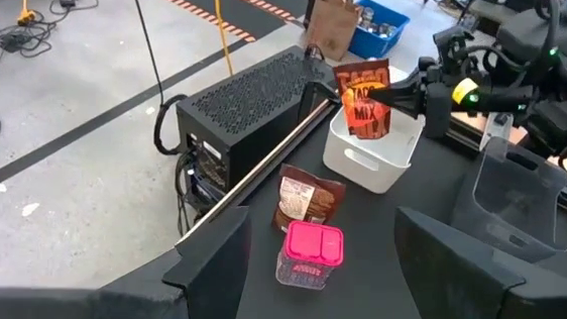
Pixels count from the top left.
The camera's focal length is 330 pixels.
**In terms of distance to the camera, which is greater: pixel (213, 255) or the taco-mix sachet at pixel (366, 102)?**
The taco-mix sachet at pixel (366, 102).

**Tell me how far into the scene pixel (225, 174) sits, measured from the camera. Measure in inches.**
About 40.5 inches.

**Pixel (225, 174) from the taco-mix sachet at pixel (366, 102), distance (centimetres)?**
About 63.5 centimetres.

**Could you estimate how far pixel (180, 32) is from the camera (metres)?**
About 2.366 metres.

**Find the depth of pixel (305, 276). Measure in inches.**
About 15.4 inches.

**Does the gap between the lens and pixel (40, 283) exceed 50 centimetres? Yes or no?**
Yes.

